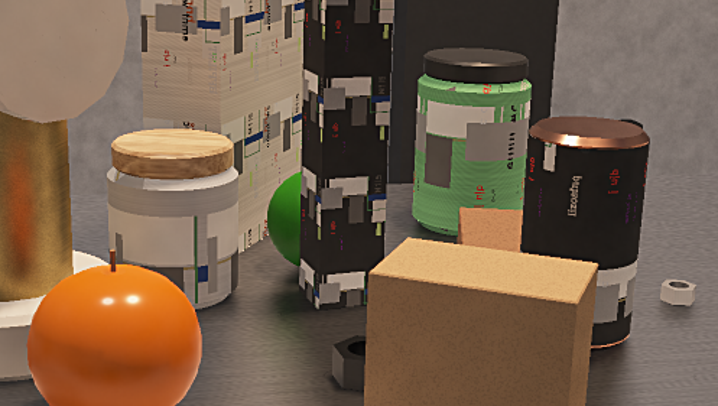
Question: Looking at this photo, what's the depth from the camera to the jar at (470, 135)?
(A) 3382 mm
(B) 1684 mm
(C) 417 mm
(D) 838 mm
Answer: (D)

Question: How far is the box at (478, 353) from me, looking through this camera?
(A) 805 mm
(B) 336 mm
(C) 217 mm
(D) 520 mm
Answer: (D)

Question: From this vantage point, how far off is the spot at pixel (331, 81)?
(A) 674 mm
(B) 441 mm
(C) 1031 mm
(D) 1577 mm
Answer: (A)

